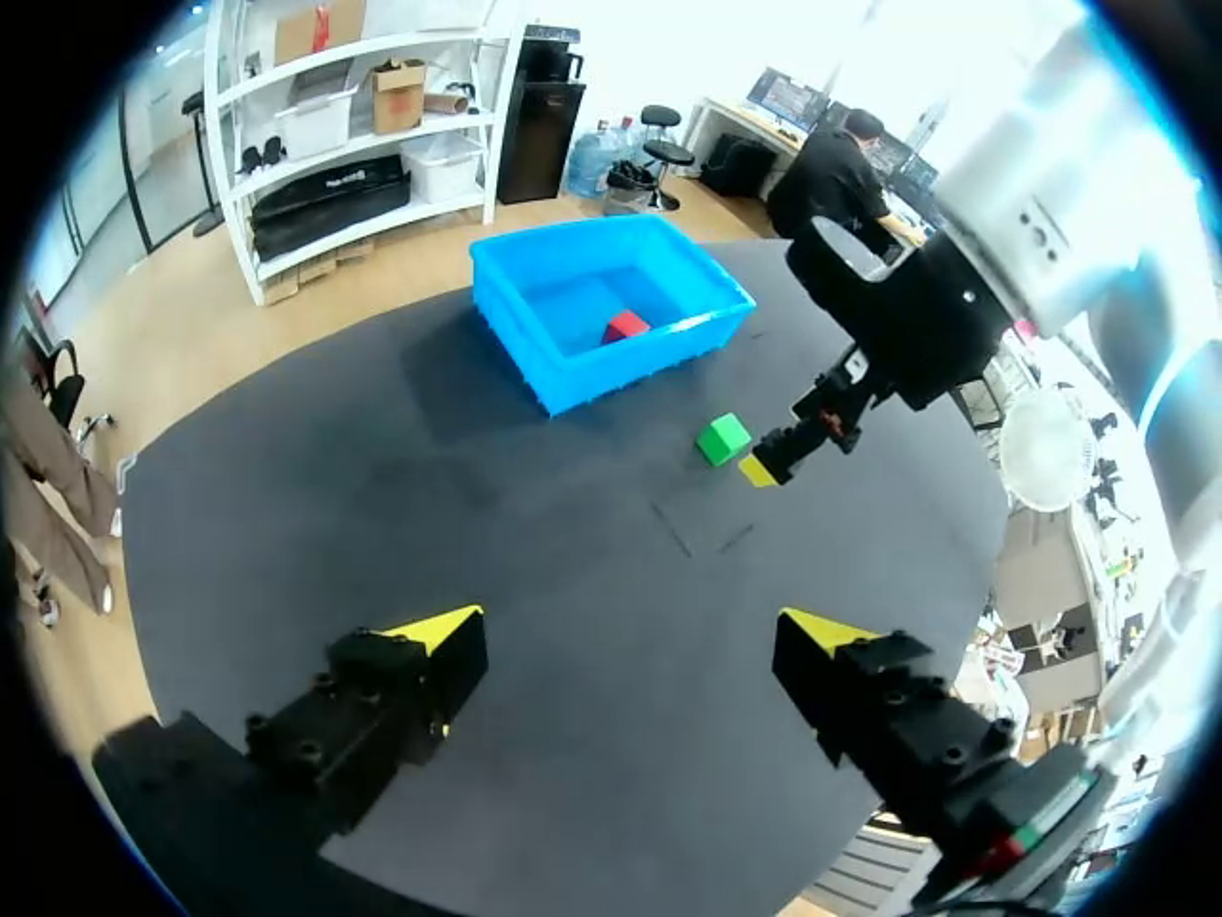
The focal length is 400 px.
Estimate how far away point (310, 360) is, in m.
0.276
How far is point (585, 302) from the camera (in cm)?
38.5
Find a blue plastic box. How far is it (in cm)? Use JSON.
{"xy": [554, 285], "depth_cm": 38.2}
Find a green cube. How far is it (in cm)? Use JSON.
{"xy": [722, 438], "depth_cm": 32.2}
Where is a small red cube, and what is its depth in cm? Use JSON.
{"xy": [625, 325], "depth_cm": 34.4}
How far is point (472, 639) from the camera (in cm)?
9.5
